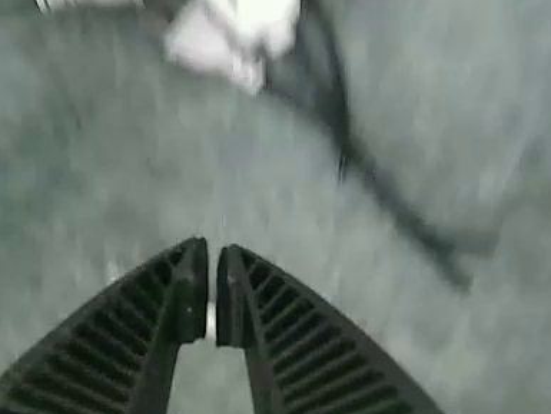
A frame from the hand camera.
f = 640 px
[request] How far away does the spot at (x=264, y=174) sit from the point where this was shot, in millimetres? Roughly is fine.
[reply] 260 mm
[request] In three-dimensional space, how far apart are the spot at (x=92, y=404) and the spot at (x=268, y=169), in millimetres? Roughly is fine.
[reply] 174 mm
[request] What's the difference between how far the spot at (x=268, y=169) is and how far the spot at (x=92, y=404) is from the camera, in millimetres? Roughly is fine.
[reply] 168 mm
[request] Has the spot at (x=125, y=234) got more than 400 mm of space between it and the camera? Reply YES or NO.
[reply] NO
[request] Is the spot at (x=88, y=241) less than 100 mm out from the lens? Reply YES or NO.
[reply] NO
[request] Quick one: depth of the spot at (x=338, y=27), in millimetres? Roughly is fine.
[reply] 249 mm
